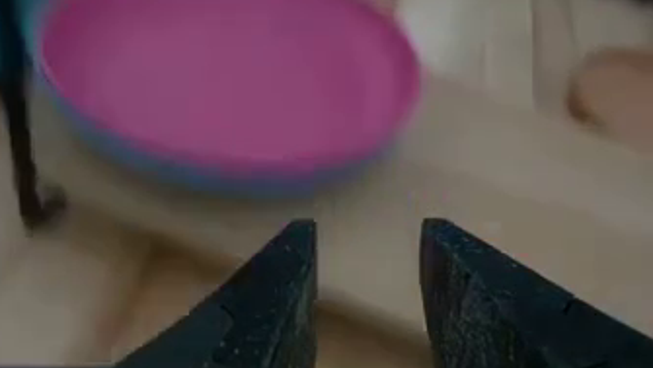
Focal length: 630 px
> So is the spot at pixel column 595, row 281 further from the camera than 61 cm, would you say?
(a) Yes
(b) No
b
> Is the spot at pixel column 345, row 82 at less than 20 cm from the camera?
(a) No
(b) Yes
a
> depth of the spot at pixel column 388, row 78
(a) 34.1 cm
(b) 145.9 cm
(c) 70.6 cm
a
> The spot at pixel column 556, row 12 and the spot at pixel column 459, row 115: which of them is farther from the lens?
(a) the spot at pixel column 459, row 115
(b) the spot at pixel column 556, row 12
b
